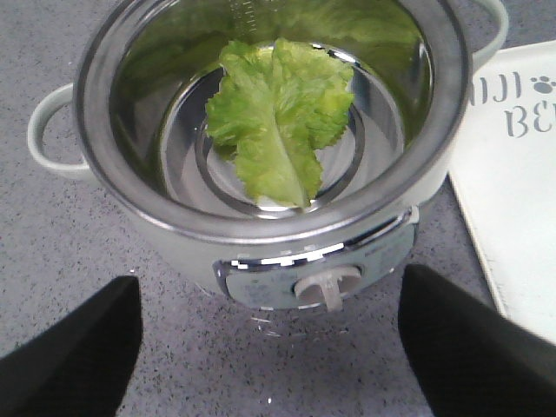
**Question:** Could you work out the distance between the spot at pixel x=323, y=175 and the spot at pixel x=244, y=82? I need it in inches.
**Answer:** 3.7 in

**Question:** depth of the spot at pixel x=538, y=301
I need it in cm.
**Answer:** 30.0 cm

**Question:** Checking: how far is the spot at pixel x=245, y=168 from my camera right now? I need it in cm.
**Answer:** 29.1 cm

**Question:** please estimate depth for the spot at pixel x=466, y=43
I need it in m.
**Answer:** 0.251 m

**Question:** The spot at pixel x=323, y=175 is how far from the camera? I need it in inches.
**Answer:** 13.1 in

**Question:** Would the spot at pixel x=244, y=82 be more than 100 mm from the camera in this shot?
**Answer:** Yep

